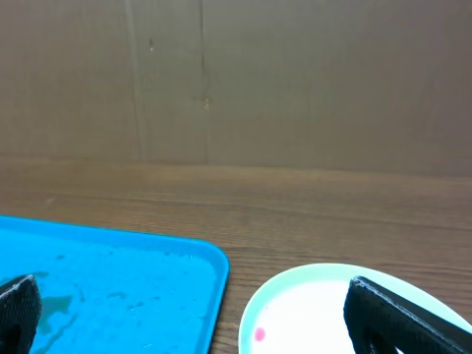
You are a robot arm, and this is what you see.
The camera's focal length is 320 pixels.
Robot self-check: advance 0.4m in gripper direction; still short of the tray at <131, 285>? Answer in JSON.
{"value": false}
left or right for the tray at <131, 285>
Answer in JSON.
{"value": "left"}
